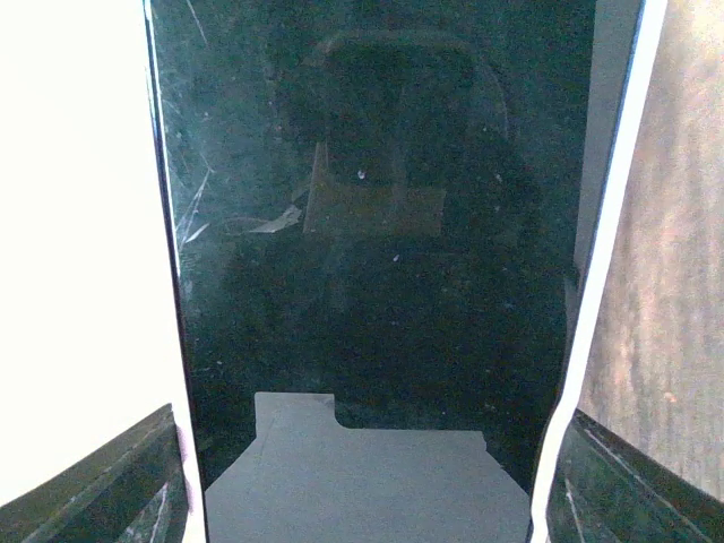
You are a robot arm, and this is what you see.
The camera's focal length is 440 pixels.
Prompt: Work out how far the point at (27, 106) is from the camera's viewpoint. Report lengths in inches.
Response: 4.2

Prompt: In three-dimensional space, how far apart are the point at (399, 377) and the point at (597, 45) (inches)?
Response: 2.7

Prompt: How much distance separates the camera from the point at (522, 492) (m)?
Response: 0.093

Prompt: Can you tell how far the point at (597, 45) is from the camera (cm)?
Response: 7.2

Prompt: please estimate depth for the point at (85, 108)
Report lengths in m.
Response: 0.106

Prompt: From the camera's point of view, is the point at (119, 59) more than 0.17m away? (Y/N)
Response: N

